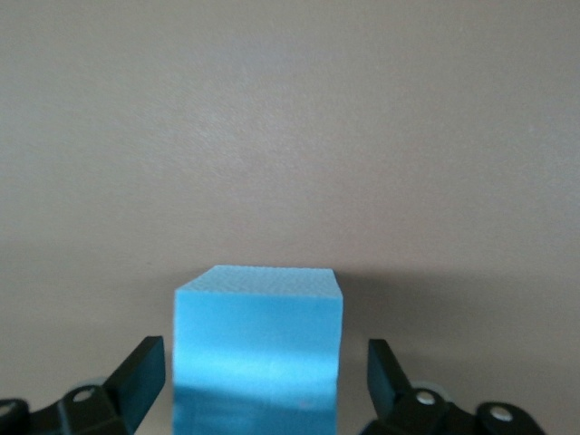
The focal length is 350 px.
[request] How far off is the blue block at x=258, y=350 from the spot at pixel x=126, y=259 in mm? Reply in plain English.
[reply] They're about 93 millimetres apart.
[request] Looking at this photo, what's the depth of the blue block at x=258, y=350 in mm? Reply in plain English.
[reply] 124 millimetres, roughly.
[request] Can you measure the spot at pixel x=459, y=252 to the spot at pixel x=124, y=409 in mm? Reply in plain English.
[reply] They're about 157 millimetres apart.
